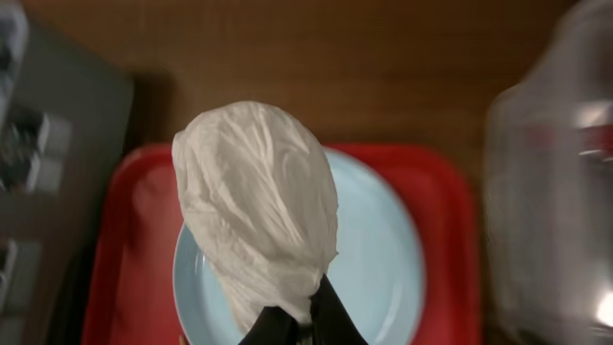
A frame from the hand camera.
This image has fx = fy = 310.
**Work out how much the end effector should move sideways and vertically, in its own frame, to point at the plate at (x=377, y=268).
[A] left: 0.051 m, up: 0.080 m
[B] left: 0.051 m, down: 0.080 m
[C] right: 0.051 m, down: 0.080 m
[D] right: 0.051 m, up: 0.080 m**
[C] right: 0.051 m, down: 0.080 m

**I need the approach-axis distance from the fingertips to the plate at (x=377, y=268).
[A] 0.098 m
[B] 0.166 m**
[A] 0.098 m

